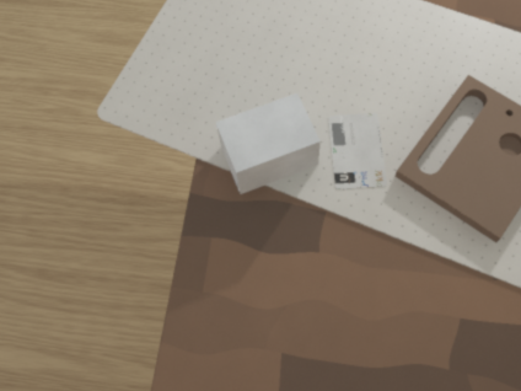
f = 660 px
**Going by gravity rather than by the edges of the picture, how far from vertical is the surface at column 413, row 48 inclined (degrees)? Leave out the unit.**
90

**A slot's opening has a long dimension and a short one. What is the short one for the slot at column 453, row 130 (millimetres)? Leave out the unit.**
24

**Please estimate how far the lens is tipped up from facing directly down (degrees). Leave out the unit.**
22

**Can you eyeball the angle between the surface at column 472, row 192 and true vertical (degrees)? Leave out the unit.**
90

